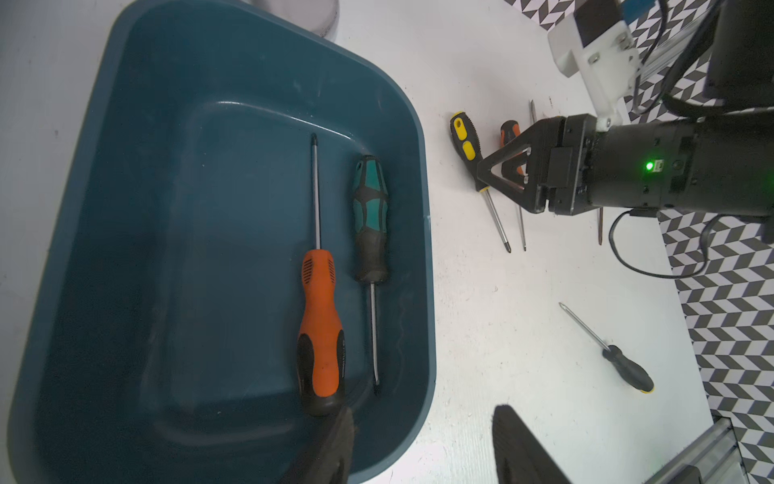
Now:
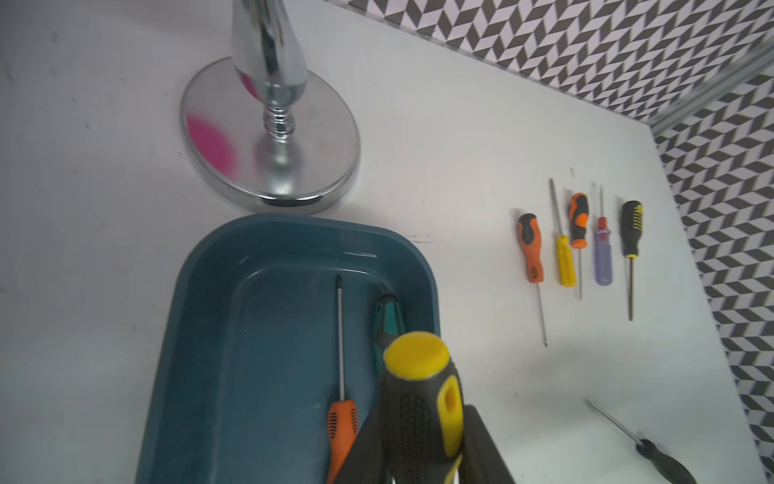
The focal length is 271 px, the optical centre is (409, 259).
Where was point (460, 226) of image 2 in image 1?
[444, 123]
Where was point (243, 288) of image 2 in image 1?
[200, 120]
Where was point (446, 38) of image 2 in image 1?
out of view
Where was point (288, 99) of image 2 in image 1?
out of view
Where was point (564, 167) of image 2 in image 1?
[543, 95]
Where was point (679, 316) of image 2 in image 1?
[641, 249]
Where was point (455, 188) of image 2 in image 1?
[439, 87]
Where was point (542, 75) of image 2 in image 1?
[527, 9]
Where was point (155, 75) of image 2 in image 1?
out of view
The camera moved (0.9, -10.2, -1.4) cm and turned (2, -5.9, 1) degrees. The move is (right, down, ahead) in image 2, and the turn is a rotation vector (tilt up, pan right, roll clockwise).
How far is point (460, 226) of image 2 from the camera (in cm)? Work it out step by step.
Same point in image 1: (444, 123)
Lens distortion: small, but non-square pixels can throw off triangulation
Estimated depth ≈ 33.4 cm
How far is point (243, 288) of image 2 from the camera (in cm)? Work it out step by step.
Same point in image 1: (200, 120)
Lens distortion: small, but non-square pixels can throw off triangulation
Estimated depth ≈ 21.7 cm
